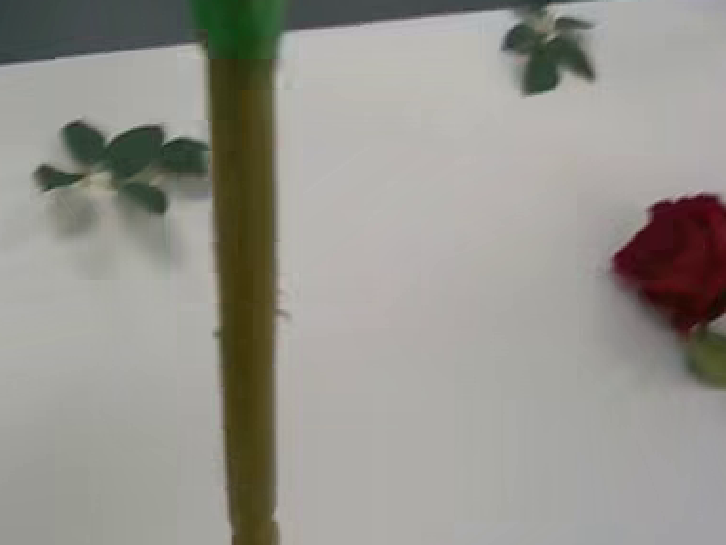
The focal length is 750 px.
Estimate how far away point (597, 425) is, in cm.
45.8
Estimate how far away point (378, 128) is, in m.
0.57
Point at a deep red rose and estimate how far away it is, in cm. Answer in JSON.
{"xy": [679, 262], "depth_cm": 48.7}
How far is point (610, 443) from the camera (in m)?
0.45
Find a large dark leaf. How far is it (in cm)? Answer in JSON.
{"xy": [130, 153], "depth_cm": 47.5}
